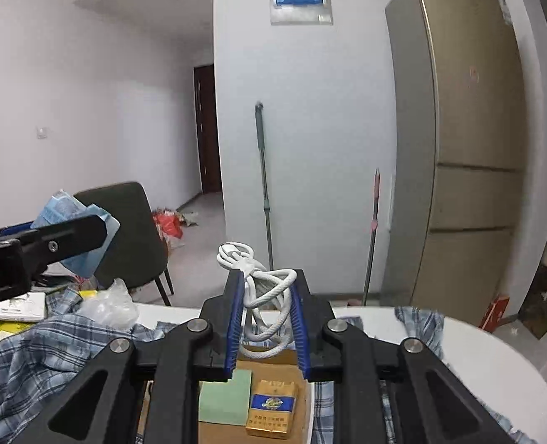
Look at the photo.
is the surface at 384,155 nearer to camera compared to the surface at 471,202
No
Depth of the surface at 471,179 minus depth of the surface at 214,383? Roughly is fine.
That's about 0.43 m.
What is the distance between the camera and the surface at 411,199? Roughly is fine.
Depth: 1.04 m.
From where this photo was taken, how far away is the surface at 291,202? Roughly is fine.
I'd say 1.36 m.
